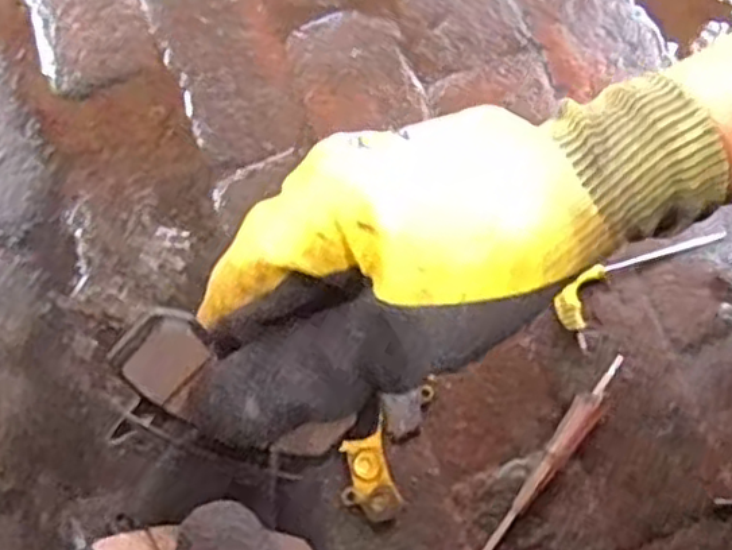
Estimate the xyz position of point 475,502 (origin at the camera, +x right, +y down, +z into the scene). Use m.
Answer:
(0.085, 0.170, 0.680)

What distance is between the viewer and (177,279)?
2.399 ft

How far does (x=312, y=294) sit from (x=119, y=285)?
50.4cm

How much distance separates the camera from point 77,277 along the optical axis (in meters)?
0.742

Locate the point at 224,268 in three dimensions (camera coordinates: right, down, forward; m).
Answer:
(-0.041, -0.003, 0.265)

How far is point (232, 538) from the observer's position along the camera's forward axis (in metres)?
0.249

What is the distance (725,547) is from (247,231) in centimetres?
54.2

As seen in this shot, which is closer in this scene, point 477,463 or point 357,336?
point 357,336

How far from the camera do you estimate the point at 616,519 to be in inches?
26.07

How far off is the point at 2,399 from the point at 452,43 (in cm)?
46.3

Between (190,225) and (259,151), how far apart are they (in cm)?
8.3

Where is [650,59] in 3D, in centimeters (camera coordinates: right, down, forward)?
(24.1, -18.2, 70.7)

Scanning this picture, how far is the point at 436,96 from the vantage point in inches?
28.45

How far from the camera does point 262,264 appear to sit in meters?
0.256

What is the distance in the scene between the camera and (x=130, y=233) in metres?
0.742

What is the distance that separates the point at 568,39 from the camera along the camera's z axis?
71.6 cm

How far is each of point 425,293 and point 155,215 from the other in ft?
1.752

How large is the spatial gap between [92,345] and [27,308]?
2.57 inches

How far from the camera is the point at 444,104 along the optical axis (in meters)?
0.720
